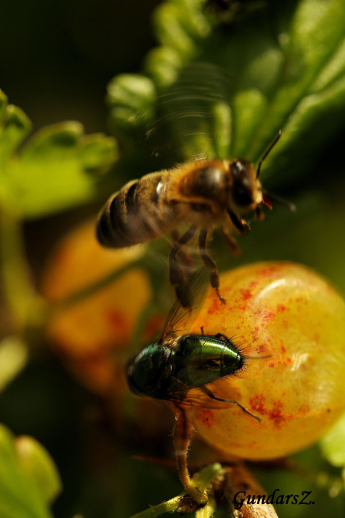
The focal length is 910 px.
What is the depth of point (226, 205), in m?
0.07
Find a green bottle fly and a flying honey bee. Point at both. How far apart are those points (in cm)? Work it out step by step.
Green bottle fly: at (185, 360), depth ≈ 6.5 cm
Flying honey bee: at (184, 205), depth ≈ 7.4 cm
Offset in the image plane ≈ 1.2 cm
Depth offset = 7.4 − 6.5 = 0.9 cm
Straight-line distance = √(offset in the image plane² + depth offset²) = √(1.2² + 0.9²) = 1.5 cm
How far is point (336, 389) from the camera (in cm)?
6.6
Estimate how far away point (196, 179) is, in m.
0.07
